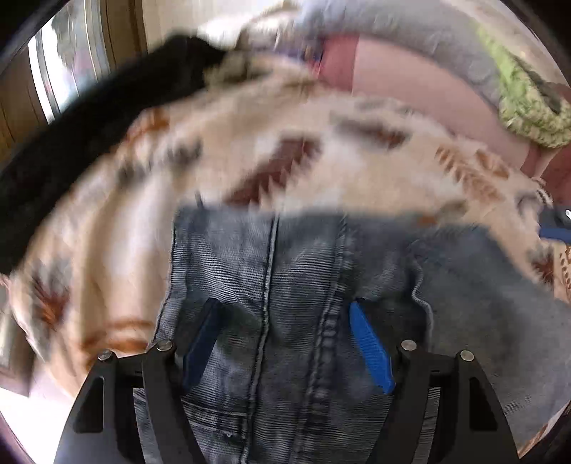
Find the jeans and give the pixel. [321, 286]
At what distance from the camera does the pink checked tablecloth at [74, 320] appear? I can't spot any pink checked tablecloth.
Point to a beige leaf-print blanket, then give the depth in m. [286, 150], 0.231 m
